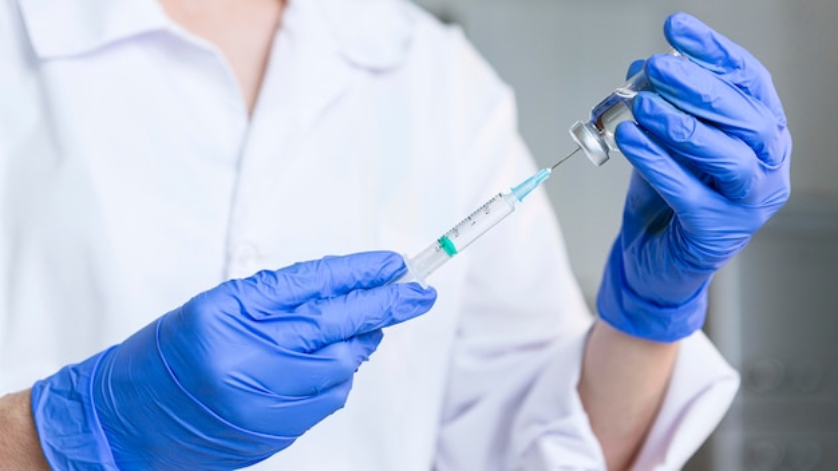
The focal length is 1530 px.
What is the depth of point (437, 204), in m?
1.041
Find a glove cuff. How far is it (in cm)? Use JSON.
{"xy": [644, 309], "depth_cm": 92.7}
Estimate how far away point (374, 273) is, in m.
0.836
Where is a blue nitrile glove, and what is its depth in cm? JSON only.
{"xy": [694, 179], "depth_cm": 84.1}
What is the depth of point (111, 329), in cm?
92.3
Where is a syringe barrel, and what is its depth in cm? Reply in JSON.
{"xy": [458, 237], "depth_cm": 85.5}
